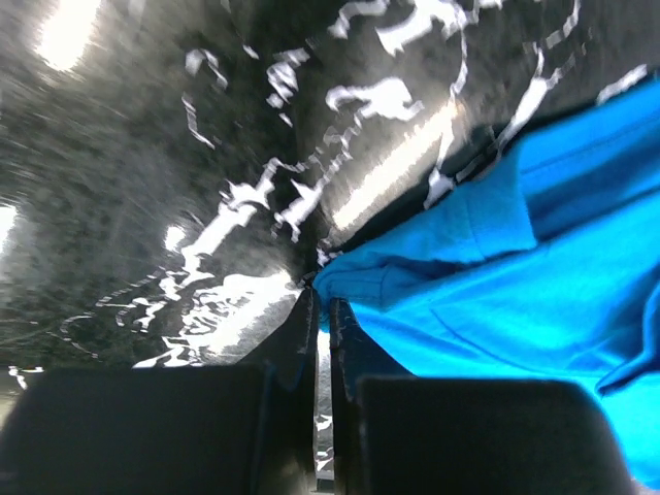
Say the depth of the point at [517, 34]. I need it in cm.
9.4 centimeters
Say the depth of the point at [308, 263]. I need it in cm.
13.8 centimeters
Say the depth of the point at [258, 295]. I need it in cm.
14.6 centimeters
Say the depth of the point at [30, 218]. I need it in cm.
10.9 centimeters
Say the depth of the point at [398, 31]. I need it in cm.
9.0 centimeters
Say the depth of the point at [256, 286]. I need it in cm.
14.3 centimeters
